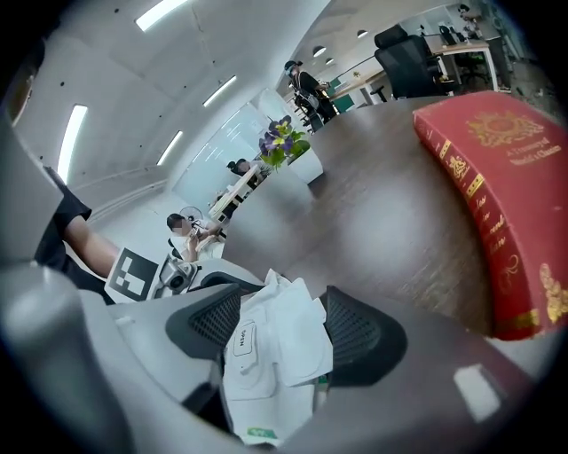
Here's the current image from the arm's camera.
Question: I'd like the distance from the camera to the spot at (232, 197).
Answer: about 145.8 cm

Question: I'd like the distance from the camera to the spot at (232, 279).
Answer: about 17.6 cm

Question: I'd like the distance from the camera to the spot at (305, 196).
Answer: about 30.0 cm

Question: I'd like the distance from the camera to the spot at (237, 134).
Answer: about 414.8 cm

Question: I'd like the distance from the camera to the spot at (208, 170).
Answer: about 426.5 cm

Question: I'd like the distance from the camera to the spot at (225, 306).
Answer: about 7.1 cm

